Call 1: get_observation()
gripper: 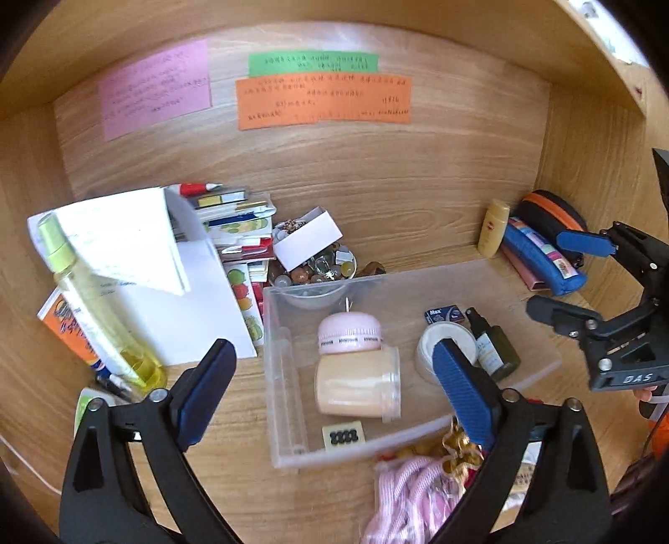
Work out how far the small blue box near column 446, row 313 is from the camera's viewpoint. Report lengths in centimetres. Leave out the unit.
30.0
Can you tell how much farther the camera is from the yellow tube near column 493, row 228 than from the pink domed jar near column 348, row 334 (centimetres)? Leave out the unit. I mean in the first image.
15.5
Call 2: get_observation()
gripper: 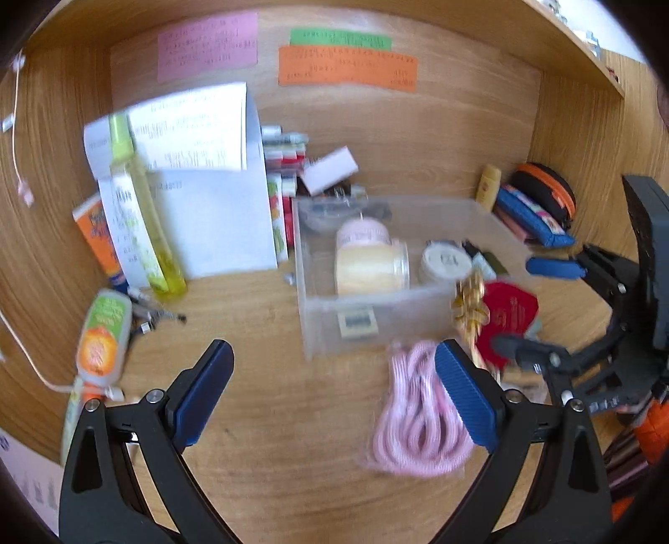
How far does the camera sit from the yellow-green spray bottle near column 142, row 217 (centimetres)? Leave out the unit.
19.4
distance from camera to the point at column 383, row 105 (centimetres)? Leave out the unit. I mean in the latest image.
32.9
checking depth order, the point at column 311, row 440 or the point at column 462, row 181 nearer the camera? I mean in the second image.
point at column 311, row 440
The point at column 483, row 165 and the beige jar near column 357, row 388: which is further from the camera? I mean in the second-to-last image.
point at column 483, row 165
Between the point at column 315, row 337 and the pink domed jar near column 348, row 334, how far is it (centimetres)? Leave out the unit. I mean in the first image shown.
8.2
